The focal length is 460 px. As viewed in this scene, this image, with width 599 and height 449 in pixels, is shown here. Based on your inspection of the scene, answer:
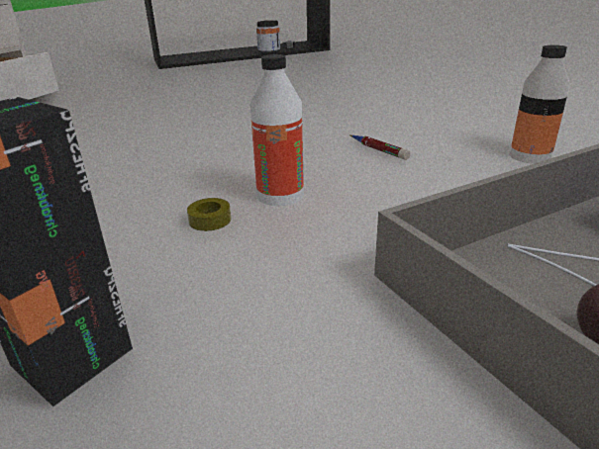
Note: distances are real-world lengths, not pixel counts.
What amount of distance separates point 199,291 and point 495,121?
695 mm

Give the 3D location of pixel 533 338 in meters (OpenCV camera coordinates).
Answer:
(0.158, 0.077, 0.325)

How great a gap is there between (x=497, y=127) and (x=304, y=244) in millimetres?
530

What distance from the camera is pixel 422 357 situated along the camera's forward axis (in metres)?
0.386

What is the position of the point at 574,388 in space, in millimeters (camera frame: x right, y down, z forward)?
(174, 104, 307)

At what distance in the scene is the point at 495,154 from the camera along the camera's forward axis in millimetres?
754

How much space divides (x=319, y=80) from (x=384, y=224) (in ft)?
2.934

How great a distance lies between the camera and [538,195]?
0.548 m

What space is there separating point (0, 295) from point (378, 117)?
78.5 centimetres

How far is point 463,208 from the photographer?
1.615 ft

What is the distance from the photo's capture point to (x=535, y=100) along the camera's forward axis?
2.225ft

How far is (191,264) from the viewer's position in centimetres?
50.7

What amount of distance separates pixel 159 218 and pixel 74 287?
275mm

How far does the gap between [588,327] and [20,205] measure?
0.418 meters

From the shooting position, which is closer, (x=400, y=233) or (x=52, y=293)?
(x=52, y=293)

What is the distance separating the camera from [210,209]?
0.602 m

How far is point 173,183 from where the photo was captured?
69.4 centimetres

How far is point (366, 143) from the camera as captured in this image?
795mm

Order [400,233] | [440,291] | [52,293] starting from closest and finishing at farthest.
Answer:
[52,293] < [440,291] < [400,233]

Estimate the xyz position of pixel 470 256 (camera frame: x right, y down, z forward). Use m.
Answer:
(0.181, 0.034, 0.504)

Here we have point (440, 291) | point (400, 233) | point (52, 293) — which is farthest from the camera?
point (400, 233)
